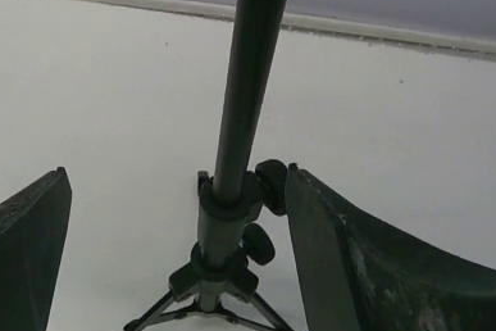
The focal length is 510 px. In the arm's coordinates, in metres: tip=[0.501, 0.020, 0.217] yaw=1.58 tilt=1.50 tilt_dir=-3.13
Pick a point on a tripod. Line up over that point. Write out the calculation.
Tripod: at (232, 241)
Spot straight below the gripper: (186, 295)
Error right in the picture ≈ 0.020 m
Error up in the picture ≈ 0.009 m
Picture right, in the arm's axes = (cos(yaw), sin(yaw)) = (cos(1.58), sin(1.58)) = (-0.009, 1.000)
Picture up, in the arm's axes = (-sin(yaw), cos(yaw)) = (-1.000, -0.009)
Move = error right · picture right + error up · picture up = 0.020 · (-0.009, 1.000) + 0.009 · (-1.000, -0.009) = (-0.009, 0.020) m
Target = tip + move = (0.501, 0.020) + (-0.009, 0.020) = (0.492, 0.040) m
Distance to move = √((-0.009)² + 0.020²) = 0.022 m
Lined up to begin with (within 0.02 m)? 0.022 ≥ 0.02, so no
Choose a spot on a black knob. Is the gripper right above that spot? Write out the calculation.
Black knob: at (258, 245)
Spot straight below the gripper: (186, 295)
Error right in the picture ≈ 0.036 m
Error up in the picture ≈ 0.026 m
Picture right, in the arm's axes = (cos(yaw), sin(yaw)) = (cos(1.58), sin(1.58)) = (-0.009, 1.000)
Picture up, in the arm's axes = (-sin(yaw), cos(yaw)) = (-1.000, -0.009)
Move = error right · picture right + error up · picture up = 0.036 · (-0.009, 1.000) + 0.026 · (-1.000, -0.009) = (-0.026, 0.036) m
Target = tip + move = (0.501, 0.020) + (-0.026, 0.036) = (0.475, 0.056) m
Distance to move = √((-0.026)² + 0.036²) = 0.044 m
Lined up (within 0.02 m)? 0.044 ≥ 0.02, so no
